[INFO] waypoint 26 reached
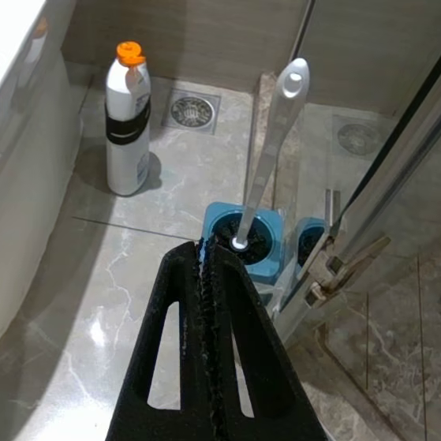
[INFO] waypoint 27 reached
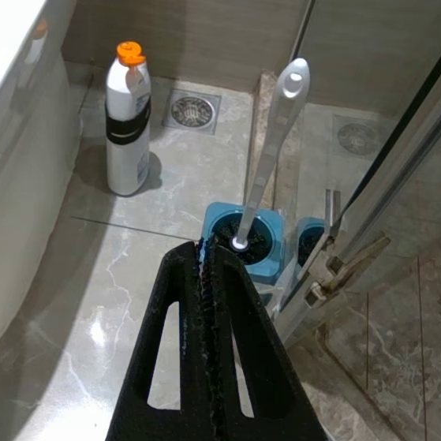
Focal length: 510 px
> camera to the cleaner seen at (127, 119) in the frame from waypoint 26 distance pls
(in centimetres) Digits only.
69.9
